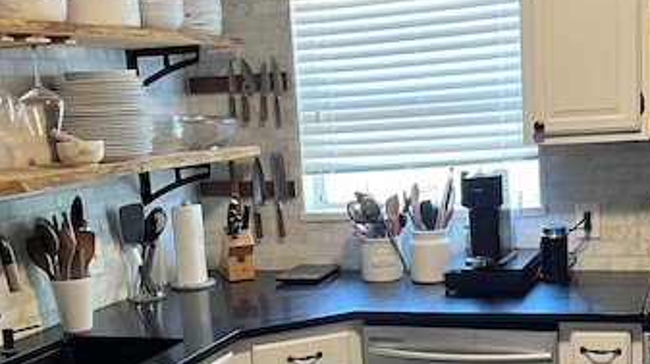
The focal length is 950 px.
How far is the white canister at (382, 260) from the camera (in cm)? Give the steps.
Edge pixels: (382, 237), (382, 283)
True span across the line of sight ≈ 16.4 cm
Apparent span = 283 - 237 = 46 px
Depth = focal length × true span / apparent span = 950 × 16.4 / 46 = 338.7 cm
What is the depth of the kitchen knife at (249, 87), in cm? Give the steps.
Edge pixels: (245, 58), (248, 123)
True span across the line of sight ≈ 25.0 cm
Apparent span = √((248 - 245)² + (123 - 58)²) = 65 px
Depth = focal length × true span / apparent span = 950 × 25.0 / 65 = 365.4 cm
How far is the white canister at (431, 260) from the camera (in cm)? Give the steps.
Edge pixels: (429, 231), (429, 285)
True span across the line of sight ≈ 18.6 cm
Apparent span = 285 - 231 = 54 px
Depth = focal length × true span / apparent span = 950 × 18.6 / 54 = 327.2 cm
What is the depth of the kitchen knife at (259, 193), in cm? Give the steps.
Edge pixels: (258, 157), (260, 240)
True span across the line of sight ≈ 32.5 cm
Apparent span = √((260 - 258)² + (240 - 157)²) = 83 px
Depth = focal length × true span / apparent span = 950 × 32.5 / 83 = 372.0 cm
